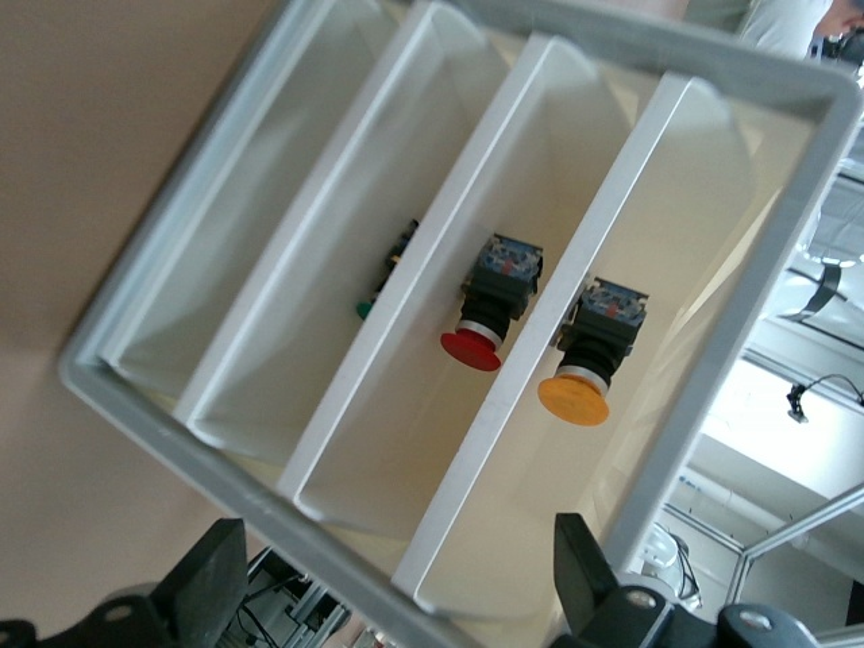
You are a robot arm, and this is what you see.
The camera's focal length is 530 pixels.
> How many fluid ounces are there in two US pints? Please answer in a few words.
32 US fluid ounces
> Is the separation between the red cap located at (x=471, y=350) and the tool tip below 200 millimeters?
yes
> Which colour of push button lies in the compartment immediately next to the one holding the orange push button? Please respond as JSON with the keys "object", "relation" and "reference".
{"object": "red push button", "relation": "in the compartment next to", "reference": "orange push button"}
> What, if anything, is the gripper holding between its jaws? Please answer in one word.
Nothing
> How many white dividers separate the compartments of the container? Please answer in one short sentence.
There are three white dividers.
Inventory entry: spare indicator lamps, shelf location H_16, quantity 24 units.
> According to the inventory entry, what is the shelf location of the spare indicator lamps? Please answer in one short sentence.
The shelf location is H_16.
